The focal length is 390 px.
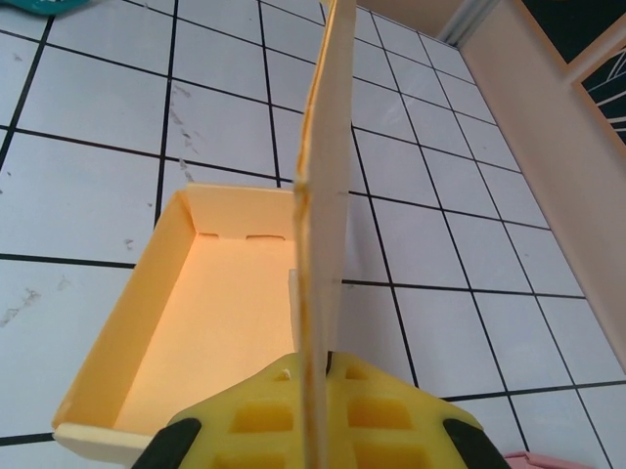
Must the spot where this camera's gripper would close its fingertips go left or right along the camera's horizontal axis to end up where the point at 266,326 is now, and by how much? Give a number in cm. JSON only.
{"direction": "left", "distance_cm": 2.9}

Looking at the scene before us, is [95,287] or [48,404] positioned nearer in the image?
[48,404]

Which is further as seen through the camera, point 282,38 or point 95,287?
point 282,38

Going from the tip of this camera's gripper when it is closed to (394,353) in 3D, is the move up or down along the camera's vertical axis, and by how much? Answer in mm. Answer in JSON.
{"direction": "down", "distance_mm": 58}

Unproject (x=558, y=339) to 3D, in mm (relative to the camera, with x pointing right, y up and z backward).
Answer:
(264, -109, -411)

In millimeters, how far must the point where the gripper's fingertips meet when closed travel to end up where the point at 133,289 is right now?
146

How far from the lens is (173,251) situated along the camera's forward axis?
238 millimetres

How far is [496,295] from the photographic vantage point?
405mm

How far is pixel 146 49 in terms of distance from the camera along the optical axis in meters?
0.367

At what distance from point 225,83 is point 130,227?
196mm

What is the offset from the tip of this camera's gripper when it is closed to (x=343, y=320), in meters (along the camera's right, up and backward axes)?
(0.023, -0.031, -0.214)

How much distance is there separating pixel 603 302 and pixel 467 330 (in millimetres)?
261

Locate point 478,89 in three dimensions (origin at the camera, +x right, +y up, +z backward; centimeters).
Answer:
(29.3, 26.3, -67.6)

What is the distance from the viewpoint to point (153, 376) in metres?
0.200

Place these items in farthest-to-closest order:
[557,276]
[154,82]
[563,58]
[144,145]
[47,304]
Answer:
[563,58], [557,276], [154,82], [144,145], [47,304]

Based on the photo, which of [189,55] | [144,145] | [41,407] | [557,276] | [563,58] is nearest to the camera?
[41,407]

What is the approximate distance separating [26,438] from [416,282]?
0.301m

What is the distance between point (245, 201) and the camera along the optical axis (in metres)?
0.239

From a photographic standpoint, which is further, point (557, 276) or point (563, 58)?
point (563, 58)

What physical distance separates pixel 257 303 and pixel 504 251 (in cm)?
33.9

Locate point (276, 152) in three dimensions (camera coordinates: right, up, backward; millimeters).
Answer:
(-35, 82, -371)

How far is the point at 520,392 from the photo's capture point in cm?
35.0

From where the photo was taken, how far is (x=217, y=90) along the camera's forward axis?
380 mm

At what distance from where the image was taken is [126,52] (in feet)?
1.159

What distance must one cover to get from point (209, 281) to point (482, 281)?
295 millimetres

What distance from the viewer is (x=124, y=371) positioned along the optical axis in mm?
192

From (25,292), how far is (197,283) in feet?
0.315
